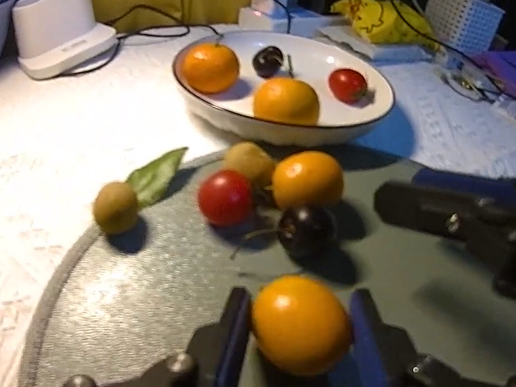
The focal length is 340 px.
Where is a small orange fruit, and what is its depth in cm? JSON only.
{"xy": [301, 329], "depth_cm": 10.3}
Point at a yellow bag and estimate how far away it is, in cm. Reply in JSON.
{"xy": [376, 21], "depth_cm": 36.2}
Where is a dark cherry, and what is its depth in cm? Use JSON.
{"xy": [307, 231], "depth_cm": 14.7}
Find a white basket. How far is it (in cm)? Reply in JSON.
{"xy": [466, 15], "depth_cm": 39.8}
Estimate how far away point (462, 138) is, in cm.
29.6
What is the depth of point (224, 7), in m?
0.376
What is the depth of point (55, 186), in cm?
16.3
